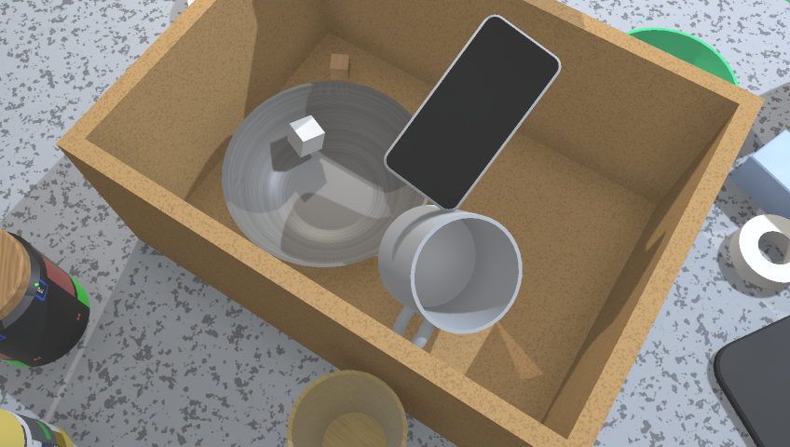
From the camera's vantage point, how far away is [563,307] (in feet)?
1.977

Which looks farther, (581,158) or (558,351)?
(581,158)

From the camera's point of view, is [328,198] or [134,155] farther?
[328,198]

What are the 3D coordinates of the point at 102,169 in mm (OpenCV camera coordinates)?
(-198, -37, 467)

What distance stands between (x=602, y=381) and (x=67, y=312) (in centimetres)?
41.4

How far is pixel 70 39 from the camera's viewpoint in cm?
72.1

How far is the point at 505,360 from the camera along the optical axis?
1.914 feet

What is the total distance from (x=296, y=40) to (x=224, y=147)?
126 mm

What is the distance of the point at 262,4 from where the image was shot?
0.585 m

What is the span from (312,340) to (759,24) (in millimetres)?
579

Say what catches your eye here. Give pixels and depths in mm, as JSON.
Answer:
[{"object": "phone", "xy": [471, 113], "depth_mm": 510}, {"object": "mug", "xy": [449, 270], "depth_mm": 585}]

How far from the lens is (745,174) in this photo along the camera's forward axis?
63.7 centimetres

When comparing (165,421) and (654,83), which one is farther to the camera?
(165,421)

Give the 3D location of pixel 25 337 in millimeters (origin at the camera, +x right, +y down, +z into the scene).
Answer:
(-280, 86, 522)

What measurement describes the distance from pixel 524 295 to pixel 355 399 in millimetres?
178

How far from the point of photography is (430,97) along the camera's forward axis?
0.511 m

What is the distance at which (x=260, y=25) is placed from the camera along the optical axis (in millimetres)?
600

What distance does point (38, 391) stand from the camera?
0.574 meters
